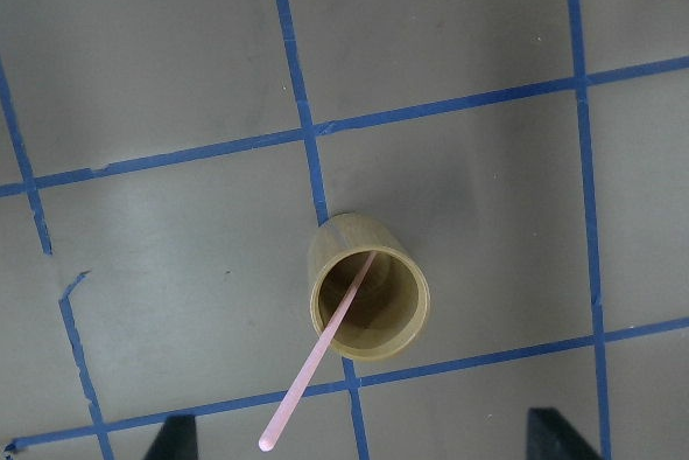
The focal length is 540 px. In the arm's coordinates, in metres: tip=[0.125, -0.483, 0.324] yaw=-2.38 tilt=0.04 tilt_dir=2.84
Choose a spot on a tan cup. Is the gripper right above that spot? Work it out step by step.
Tan cup: at (387, 315)
Where the gripper would land: (331, 270)
Offset right in the image: about 0.044 m
Offset up in the image: about -0.048 m
Image right, in the arm's axes = (cos(yaw), sin(yaw)) = (cos(-2.38), sin(-2.38)) = (-0.724, -0.690)
Image up, in the arm's axes = (-sin(yaw), cos(yaw)) = (0.690, -0.724)
Move = offset right * image right + offset up * image up = 0.044 * (-0.724, -0.690) + (-0.048) * (0.690, -0.724) = (-0.065, 0.004) m
New position = tip + move = (0.125, -0.483) + (-0.065, 0.004) = (0.060, -0.479) m
Distance to move = sqrt((-0.065)^2 + 0.004^2) = 0.065 m
Lined up (within 0.02 m)? 0.065 >= 0.02, so no
